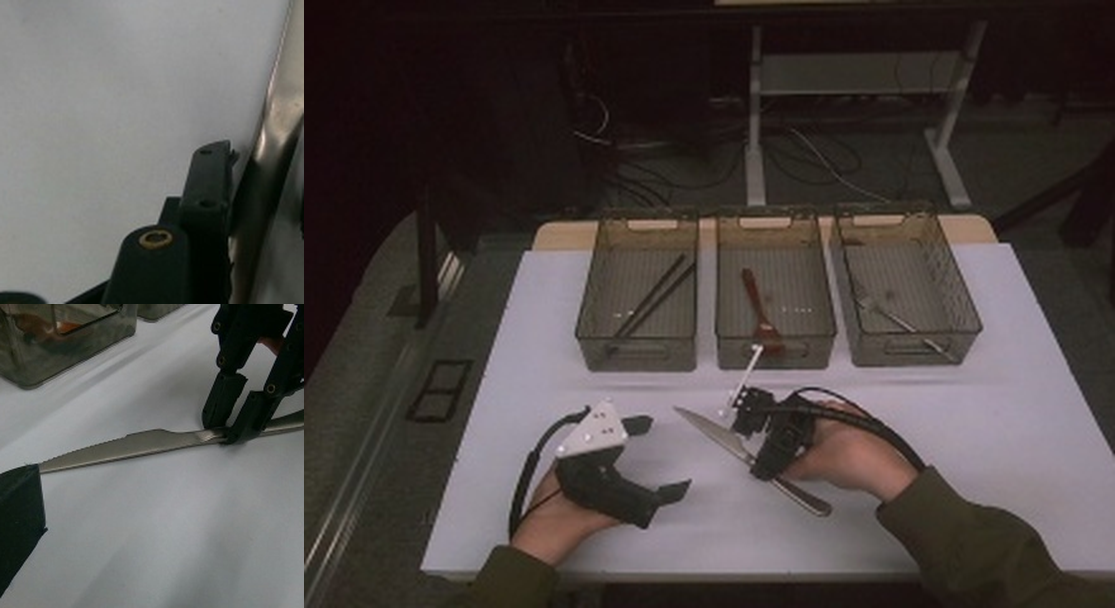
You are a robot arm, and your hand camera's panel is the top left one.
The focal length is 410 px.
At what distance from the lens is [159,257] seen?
63 mm

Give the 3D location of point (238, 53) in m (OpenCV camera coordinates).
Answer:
(0.022, -0.025, 0.101)

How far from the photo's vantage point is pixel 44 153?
0.384ft

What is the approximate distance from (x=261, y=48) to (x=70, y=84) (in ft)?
0.17

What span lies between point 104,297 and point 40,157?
67 millimetres

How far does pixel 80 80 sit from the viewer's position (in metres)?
0.11

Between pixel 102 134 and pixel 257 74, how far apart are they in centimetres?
4.3

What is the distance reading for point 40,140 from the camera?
117mm

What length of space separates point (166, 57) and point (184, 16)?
11 mm

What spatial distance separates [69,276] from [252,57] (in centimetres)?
7.7

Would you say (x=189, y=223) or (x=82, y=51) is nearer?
(x=189, y=223)

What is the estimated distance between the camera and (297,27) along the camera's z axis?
96mm

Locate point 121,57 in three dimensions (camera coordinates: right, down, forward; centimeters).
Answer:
(-0.7, -2.5, 10.9)

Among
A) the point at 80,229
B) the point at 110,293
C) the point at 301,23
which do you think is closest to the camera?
the point at 110,293

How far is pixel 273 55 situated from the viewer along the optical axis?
0.10 m

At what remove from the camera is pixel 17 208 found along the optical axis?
0.12 metres

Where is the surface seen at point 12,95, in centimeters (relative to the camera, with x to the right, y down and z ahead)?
(-3.7, -1.5, 11.8)

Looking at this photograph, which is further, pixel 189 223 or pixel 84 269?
pixel 84 269

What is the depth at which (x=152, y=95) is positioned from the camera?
108 millimetres

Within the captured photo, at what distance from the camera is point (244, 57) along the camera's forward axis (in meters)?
0.10

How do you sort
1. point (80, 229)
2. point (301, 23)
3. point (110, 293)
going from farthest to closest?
1. point (80, 229)
2. point (301, 23)
3. point (110, 293)

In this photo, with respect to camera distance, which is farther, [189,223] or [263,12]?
[263,12]

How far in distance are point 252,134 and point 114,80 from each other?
1.52 inches
